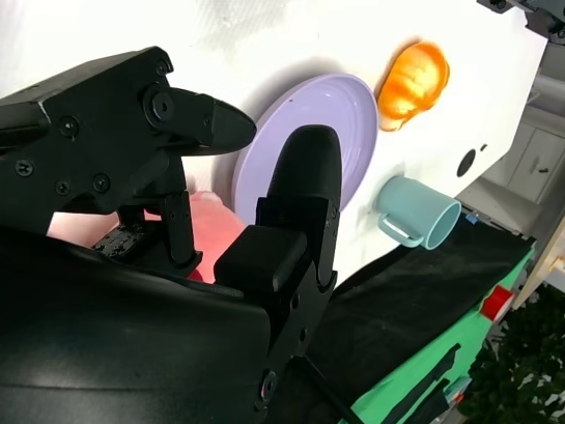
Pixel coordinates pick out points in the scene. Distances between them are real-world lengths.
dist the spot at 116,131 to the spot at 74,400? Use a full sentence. The spot at 74,400 lies at a distance from the spot at 116,131 of about 4.8 cm.
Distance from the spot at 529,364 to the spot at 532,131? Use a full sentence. The spot at 532,131 and the spot at 529,364 sit about 281.5 cm from each other.
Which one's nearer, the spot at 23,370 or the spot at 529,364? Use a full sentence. In the depth comparison of the spot at 23,370 and the spot at 529,364, the closer one is the spot at 23,370.
